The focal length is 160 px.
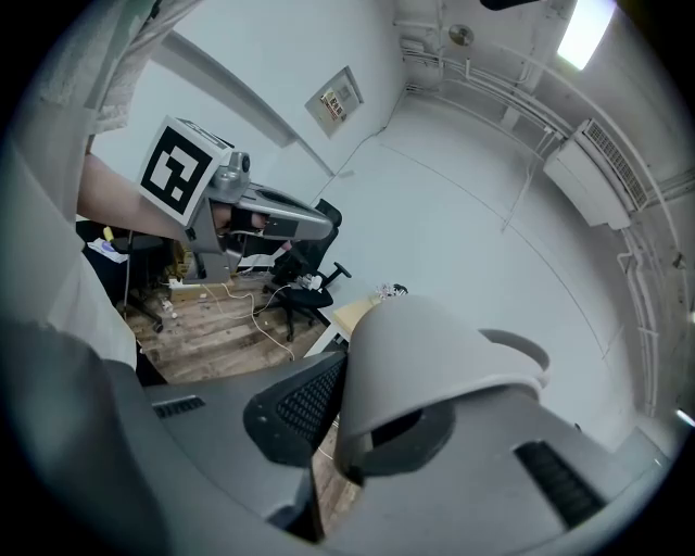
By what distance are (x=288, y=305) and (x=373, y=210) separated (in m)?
1.270

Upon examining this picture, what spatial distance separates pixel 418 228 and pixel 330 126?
1267 mm

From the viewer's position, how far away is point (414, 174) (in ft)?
4.788

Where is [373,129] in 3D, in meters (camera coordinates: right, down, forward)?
(0.281, -1.635, 1.514)

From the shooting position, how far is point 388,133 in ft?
5.025

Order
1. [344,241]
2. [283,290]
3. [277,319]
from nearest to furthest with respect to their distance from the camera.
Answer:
[283,290] → [277,319] → [344,241]

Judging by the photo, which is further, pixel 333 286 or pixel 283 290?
pixel 333 286

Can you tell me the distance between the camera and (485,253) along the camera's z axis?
48.59 inches

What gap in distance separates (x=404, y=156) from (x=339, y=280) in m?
1.522

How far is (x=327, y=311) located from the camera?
1797 millimetres

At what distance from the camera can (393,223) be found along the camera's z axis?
1.556 metres

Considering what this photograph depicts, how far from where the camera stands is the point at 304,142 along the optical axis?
118.9cm

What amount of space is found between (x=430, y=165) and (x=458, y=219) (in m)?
0.631

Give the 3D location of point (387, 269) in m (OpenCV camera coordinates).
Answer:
(0.381, -0.029, 1.589)

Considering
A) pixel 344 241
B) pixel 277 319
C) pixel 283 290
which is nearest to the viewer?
pixel 283 290

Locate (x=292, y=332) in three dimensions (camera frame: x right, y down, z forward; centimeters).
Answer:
(-47.9, 51.7, 132.4)

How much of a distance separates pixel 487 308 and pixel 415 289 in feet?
2.349

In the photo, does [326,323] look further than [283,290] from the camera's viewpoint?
Yes

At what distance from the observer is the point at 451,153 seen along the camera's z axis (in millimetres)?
1297

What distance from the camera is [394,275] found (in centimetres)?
156.3

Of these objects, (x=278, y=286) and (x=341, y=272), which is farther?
(x=341, y=272)

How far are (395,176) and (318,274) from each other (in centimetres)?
129.1

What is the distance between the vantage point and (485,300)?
1239mm
